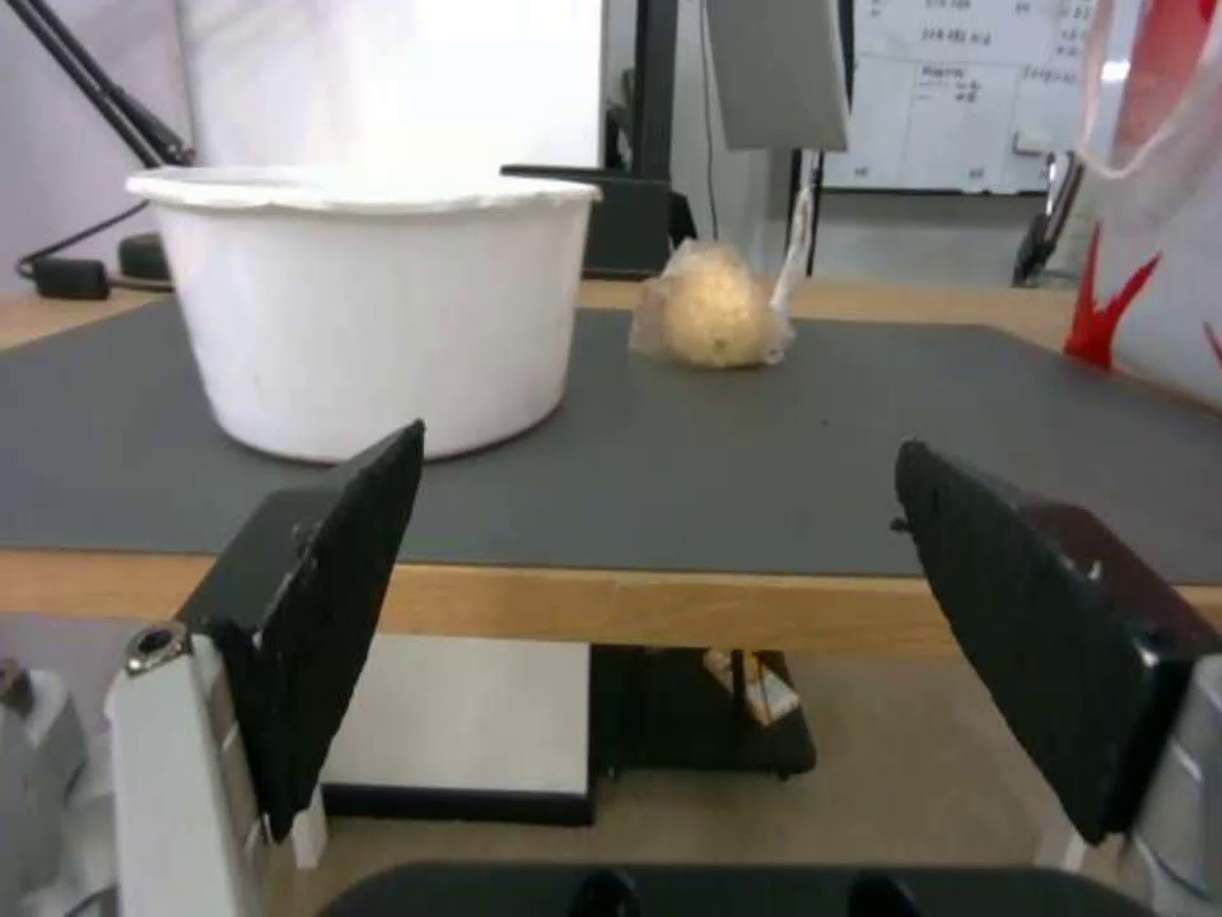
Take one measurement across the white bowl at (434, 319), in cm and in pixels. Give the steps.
Physical size ≈ 18.5 cm
Endpoints: (183, 309), (571, 325)
Apparent size = √((571 − 183)² + (325 − 309)²) = 388 px
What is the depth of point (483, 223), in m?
0.268
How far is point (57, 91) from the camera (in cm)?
76.6
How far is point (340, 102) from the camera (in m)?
0.809
